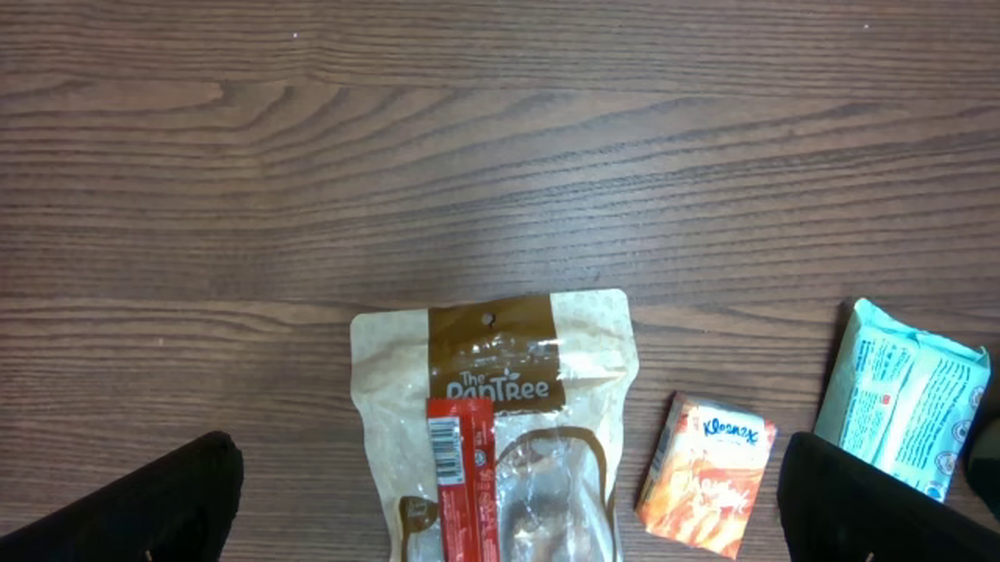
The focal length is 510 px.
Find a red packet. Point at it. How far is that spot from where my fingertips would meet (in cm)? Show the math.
Where the fingertips would meet: at (496, 462), depth ≈ 9.5 cm
Red packet: at (460, 419), depth ≈ 25.3 cm
Forward = object depth - fingertip depth = 25.3 - 9.5 = 15.8 cm
Right of the fingertips ≈ -2.0 cm
Down from the fingertips ≈ 3.4 cm
Straight-line distance = √(forward² + right² + down²) = √(15.8² + (-2.0)² + 3.4²) = 16.3 cm
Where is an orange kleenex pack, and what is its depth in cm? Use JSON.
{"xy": [716, 439], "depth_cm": 26.4}
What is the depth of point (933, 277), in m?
0.293
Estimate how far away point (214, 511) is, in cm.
8.7
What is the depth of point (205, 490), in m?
0.084
